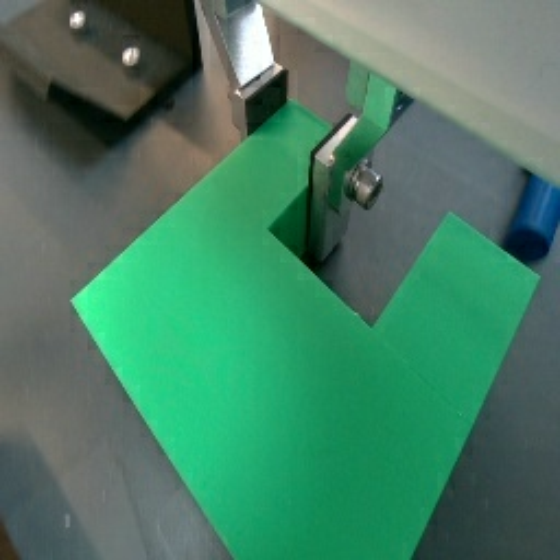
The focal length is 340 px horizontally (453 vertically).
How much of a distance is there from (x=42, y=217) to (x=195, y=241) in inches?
3.63

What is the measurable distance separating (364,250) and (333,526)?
0.090 meters

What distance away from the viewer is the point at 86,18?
0.681ft

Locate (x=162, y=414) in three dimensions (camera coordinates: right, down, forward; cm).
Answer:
(-3.0, 2.8, 9.3)

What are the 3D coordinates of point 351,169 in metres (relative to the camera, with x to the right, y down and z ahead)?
(0.027, -0.029, 0.121)

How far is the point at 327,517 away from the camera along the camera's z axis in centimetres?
8.1

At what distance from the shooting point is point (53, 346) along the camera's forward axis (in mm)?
131

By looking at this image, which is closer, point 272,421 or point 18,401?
point 272,421

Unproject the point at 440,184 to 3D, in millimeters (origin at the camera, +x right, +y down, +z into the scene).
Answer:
(81, -35, 164)

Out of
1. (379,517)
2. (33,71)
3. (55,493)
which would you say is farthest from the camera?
(33,71)

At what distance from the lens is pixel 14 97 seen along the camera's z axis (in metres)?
0.195

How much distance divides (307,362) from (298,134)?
7.6cm

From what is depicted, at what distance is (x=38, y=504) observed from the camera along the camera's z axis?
10.8 cm

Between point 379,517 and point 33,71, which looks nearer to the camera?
point 379,517

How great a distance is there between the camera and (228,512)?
82 millimetres

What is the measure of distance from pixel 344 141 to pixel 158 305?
75mm

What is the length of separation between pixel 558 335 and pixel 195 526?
14.3cm

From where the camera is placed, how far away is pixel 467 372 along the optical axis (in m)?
0.095

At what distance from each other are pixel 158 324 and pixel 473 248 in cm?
10.4

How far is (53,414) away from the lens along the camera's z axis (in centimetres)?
12.0

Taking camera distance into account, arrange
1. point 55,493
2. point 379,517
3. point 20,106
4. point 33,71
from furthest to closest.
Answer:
point 20,106 → point 33,71 → point 55,493 → point 379,517

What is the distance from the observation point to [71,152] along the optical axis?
17.7 centimetres

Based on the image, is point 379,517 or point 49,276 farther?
point 49,276
